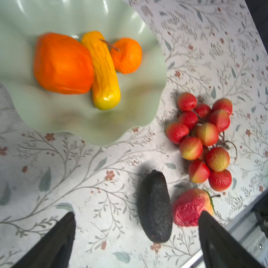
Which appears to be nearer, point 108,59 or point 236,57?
point 108,59

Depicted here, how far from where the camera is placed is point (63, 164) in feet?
0.723

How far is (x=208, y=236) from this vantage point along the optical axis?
0.081m

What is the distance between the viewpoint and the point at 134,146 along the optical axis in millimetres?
266

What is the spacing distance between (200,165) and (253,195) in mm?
212

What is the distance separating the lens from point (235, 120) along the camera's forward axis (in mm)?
375

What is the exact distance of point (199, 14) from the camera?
405mm

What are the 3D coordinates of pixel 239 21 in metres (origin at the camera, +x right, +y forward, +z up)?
(0.336, 0.472, 0.334)

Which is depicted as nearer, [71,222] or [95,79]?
[71,222]

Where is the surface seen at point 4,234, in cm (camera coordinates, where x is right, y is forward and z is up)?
(-15.6, 18.4, -11.3)

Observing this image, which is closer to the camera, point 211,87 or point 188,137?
point 188,137

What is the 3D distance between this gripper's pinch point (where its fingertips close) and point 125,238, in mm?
170

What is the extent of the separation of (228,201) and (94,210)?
279 millimetres

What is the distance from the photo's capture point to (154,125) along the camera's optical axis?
28.9 centimetres

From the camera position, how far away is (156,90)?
23.2 centimetres

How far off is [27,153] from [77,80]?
0.380ft

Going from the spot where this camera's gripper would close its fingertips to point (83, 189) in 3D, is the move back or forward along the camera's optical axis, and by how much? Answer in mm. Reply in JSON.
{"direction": "forward", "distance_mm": 130}

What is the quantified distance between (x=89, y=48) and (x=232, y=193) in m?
0.383

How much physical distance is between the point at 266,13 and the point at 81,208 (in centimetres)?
80.8

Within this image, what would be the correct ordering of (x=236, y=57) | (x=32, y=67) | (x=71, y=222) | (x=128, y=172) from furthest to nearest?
(x=236, y=57) > (x=128, y=172) > (x=32, y=67) > (x=71, y=222)

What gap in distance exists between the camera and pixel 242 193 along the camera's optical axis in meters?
0.336

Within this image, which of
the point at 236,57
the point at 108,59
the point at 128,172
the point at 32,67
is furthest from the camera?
the point at 236,57

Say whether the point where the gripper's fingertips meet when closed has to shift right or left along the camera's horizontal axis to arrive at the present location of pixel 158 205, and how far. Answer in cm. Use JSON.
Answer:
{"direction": "right", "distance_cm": 3.4}

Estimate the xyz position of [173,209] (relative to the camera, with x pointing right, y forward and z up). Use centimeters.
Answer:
(6.8, 25.5, -12.0)

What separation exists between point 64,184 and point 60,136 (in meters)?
0.065

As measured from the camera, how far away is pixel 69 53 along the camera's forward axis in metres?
0.182

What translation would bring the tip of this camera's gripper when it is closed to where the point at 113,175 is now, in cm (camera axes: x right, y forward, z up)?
(-3.4, 14.9, -1.1)
